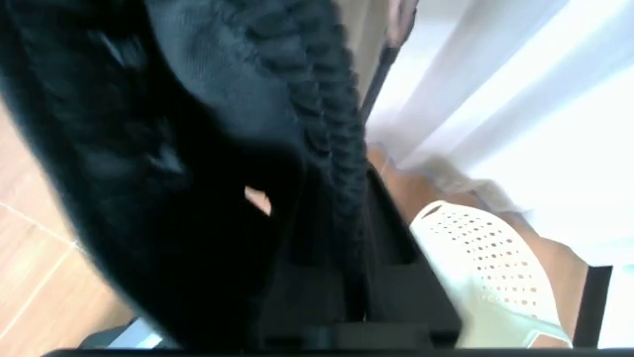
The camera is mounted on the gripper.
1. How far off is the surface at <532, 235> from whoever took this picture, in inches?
47.7 inches
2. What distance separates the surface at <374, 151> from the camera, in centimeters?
126.7 centimeters
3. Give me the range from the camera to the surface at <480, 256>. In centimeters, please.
104.1 centimeters
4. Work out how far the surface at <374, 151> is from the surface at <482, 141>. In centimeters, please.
43.5 centimeters
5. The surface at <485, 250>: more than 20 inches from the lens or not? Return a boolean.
true
